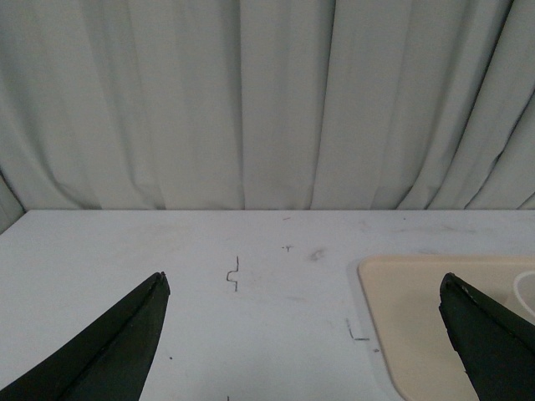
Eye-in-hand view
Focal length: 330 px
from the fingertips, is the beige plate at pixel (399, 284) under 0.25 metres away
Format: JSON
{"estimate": false}
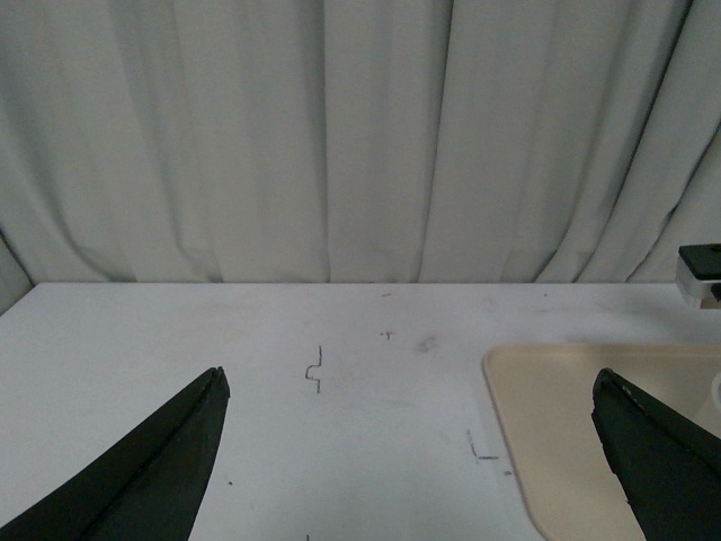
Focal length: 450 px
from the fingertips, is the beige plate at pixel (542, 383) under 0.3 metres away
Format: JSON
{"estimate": false}
